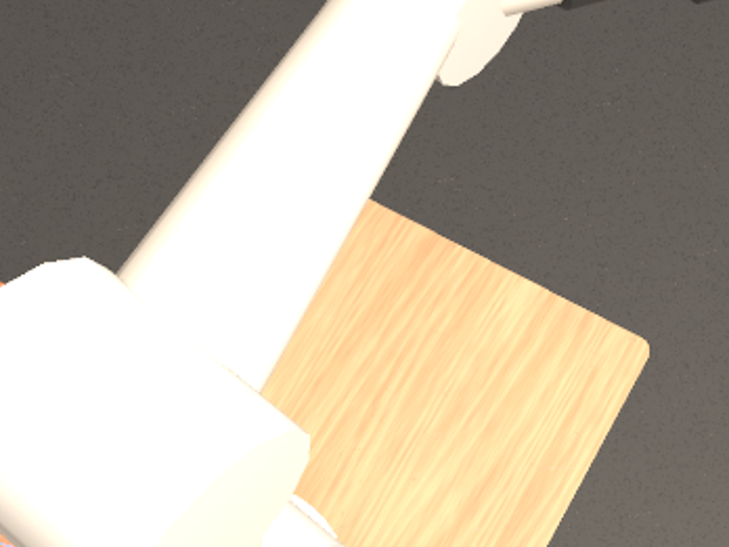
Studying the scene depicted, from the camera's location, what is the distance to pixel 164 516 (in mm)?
362

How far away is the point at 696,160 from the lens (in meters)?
1.51

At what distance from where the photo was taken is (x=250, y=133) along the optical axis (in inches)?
19.99

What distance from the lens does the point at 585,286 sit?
146.0 centimetres

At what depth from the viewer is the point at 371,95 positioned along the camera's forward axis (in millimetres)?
549

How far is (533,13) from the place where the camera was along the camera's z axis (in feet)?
5.31

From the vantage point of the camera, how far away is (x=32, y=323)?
38.9 cm

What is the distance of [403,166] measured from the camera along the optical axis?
60.75 inches
